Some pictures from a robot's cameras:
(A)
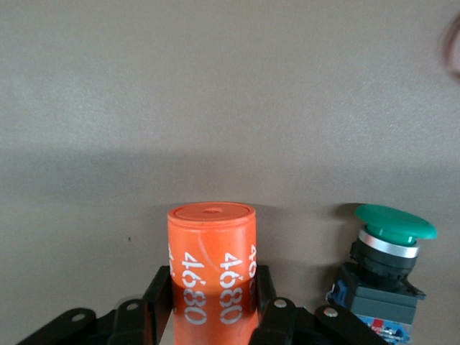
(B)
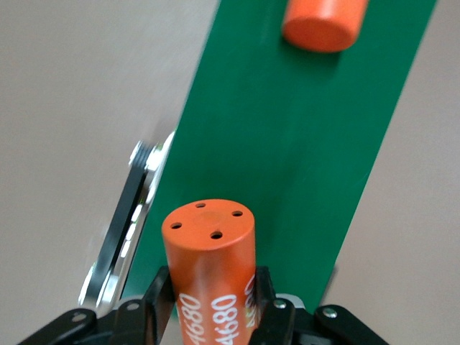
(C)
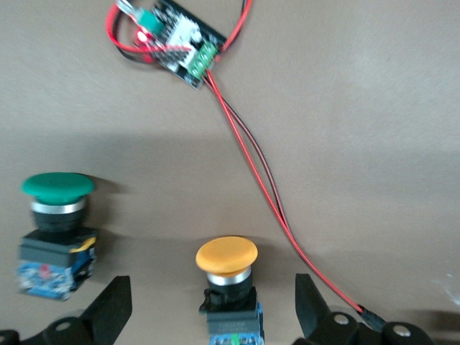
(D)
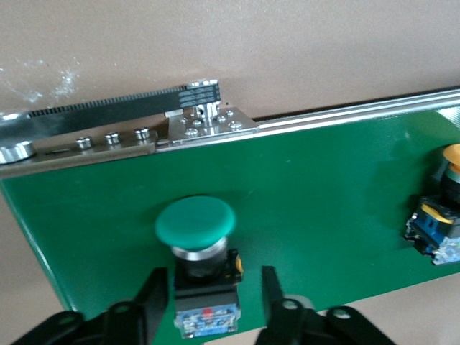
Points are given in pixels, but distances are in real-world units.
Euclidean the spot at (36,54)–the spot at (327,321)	21.5 centimetres
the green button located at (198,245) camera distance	13.6 centimetres
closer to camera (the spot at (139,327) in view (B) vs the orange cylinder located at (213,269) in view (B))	The spot at (139,327) in view (B)
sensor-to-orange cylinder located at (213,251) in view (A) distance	12.7 centimetres
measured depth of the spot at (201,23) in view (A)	15.8 centimetres
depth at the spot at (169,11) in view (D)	17.8 centimetres
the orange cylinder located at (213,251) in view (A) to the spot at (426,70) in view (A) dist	15.2 centimetres
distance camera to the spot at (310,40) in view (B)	18.7 centimetres
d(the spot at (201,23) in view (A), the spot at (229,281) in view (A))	14.0 centimetres
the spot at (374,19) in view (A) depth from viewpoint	15.2 centimetres
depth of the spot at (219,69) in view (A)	16.0 centimetres
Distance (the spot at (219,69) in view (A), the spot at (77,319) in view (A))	13.8 centimetres
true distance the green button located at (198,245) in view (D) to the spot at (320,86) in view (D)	15.9 centimetres
